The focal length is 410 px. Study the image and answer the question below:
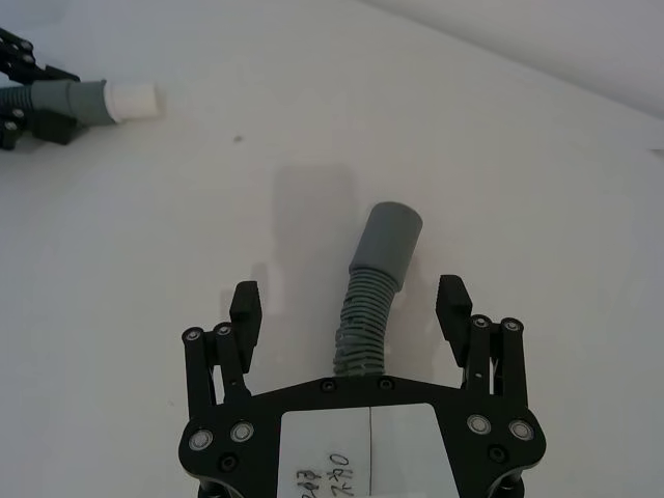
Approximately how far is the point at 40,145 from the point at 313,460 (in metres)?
0.22

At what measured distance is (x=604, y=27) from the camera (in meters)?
0.24

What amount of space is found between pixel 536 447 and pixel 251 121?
20.0cm

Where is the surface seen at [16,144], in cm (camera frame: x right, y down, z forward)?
(-17.3, -5.7, 21.9)

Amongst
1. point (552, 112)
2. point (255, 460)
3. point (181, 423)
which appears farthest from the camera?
point (552, 112)

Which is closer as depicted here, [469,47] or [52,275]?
[52,275]

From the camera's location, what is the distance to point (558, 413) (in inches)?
6.63

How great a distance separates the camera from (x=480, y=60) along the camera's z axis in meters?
0.25

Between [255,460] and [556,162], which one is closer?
[255,460]

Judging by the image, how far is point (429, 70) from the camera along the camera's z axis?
9.80 inches

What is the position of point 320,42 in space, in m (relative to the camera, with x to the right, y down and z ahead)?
(-0.009, -0.130, 0.255)

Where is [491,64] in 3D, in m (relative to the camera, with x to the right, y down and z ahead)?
(0.098, -0.115, 0.253)

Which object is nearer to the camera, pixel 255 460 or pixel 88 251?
pixel 255 460

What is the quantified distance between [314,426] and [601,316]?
156 mm

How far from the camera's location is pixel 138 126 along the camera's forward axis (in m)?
0.23

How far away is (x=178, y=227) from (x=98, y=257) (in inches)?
1.57

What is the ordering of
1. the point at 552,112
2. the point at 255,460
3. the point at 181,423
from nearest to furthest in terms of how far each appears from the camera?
the point at 255,460, the point at 181,423, the point at 552,112

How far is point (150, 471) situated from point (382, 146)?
185 millimetres

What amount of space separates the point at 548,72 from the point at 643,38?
51mm

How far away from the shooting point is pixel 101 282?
7.43 inches

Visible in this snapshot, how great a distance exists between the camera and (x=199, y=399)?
0.406 feet

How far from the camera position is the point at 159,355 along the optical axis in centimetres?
17.7

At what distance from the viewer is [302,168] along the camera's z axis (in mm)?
217
